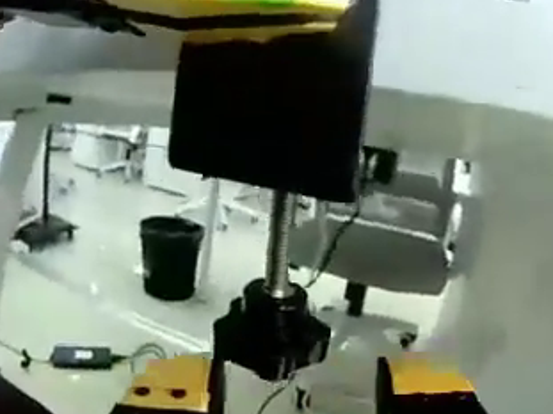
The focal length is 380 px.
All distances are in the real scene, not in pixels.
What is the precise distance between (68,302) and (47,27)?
4.230ft

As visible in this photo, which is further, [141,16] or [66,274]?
[66,274]

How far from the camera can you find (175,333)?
1.151 m

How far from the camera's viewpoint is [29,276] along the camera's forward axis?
4.040ft

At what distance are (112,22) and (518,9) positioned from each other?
9.3 centimetres

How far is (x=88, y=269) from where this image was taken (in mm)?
1431

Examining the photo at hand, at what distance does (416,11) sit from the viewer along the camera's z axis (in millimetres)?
68

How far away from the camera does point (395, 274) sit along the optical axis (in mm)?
869

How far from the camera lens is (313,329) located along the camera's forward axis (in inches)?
4.51

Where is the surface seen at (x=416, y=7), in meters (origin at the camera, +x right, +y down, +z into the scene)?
(0.030, -0.042, 0.068)

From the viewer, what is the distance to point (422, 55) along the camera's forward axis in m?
0.069

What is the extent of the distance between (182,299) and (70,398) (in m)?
0.685

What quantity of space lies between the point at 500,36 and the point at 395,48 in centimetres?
2.3

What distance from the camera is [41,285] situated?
120.7cm

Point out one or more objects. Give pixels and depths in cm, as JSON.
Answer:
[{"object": "black knob", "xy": [272, 336], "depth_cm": 10.9}, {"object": "black metal C-shaped clamp fixture", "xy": [262, 103], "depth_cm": 8.2}]

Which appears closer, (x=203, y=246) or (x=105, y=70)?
(x=105, y=70)

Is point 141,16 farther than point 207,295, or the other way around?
point 207,295

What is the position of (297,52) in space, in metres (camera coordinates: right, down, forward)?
(0.004, -0.033, 0.077)
